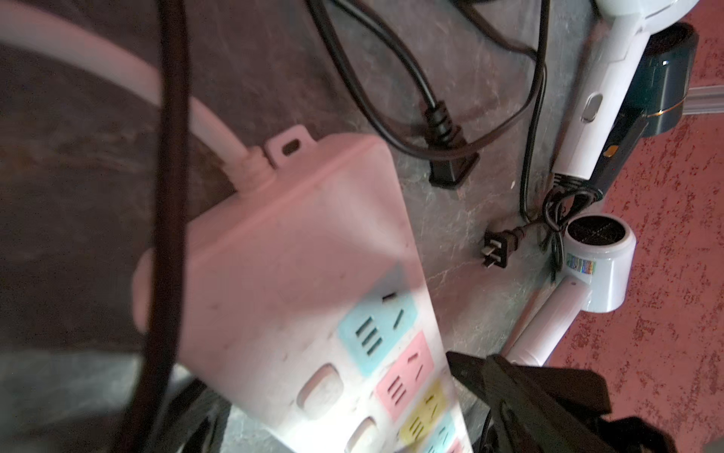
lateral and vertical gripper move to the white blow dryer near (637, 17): right by 24 centimetres, up by 14 centimetres
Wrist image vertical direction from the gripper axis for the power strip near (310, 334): up
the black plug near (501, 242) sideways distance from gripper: right by 11 centimetres
